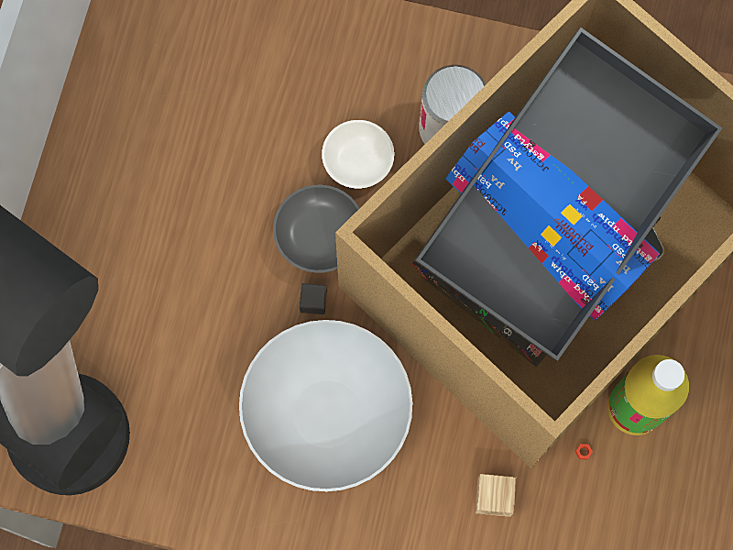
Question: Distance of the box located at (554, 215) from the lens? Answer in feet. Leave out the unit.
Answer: 4.9

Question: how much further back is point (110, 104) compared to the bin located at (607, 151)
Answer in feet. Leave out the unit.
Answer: 0.8

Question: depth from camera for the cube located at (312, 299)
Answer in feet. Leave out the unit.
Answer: 5.5

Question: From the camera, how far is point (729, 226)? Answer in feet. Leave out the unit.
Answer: 5.7

